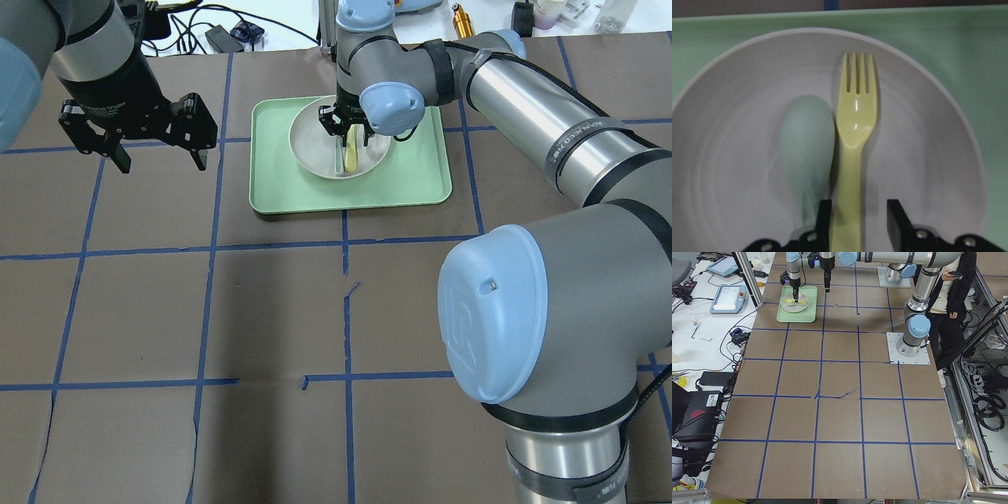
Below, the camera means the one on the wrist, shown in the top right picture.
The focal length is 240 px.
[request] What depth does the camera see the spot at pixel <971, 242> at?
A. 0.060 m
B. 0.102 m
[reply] B
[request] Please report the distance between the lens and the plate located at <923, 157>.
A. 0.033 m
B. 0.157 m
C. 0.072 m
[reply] B
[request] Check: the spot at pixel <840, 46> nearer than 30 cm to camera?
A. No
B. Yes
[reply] B
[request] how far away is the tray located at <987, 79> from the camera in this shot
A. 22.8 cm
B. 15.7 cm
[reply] B
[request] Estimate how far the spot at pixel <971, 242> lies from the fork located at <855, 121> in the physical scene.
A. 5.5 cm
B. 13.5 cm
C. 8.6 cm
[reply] C
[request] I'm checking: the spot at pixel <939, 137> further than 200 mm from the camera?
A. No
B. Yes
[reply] A
